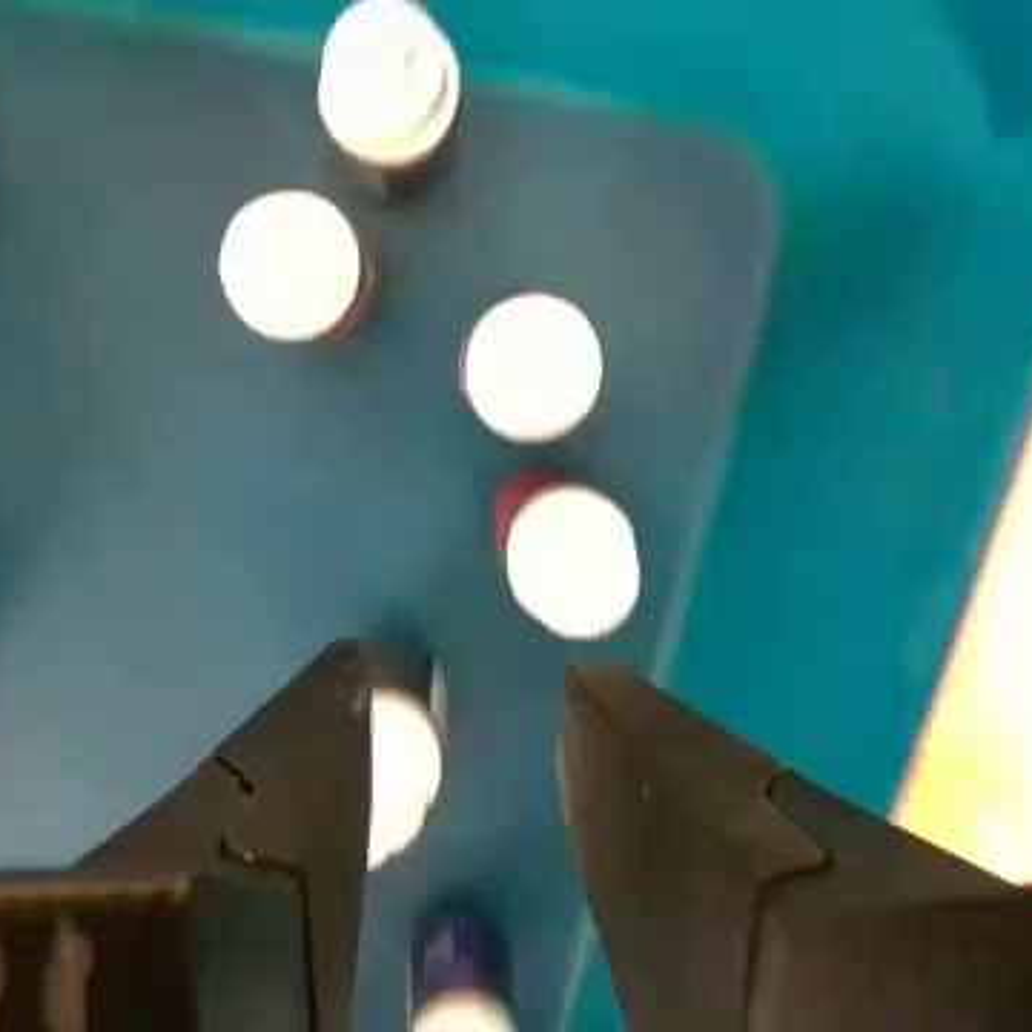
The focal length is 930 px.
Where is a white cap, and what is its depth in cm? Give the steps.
Position in the image: (531, 348)
Endpoints: (533, 293), (533, 442)
Apparent size = 442 − 293 = 149 px
True size ≈ 1.9 cm
Depth = focal length × true size ÷ apparent size = 930 × 1.9 ÷ 149 = 11.9 cm
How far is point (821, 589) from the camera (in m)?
0.123
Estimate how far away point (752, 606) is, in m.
0.141
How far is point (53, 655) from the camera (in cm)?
17.3
